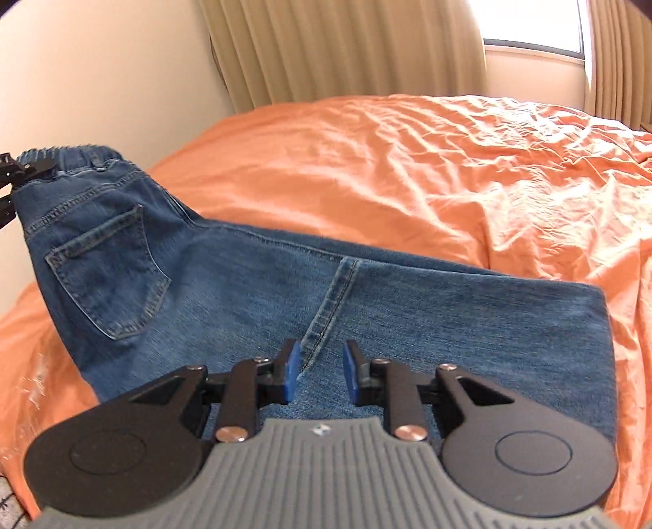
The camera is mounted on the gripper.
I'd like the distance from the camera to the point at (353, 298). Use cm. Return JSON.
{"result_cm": 26.3}
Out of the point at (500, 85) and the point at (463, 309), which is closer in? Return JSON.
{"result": "point at (463, 309)"}
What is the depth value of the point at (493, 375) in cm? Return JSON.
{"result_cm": 18.3}
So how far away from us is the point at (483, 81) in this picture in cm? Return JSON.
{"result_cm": 102.6}
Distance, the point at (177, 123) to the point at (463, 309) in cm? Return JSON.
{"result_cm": 156.2}
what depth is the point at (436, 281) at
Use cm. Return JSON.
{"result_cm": 25.3}
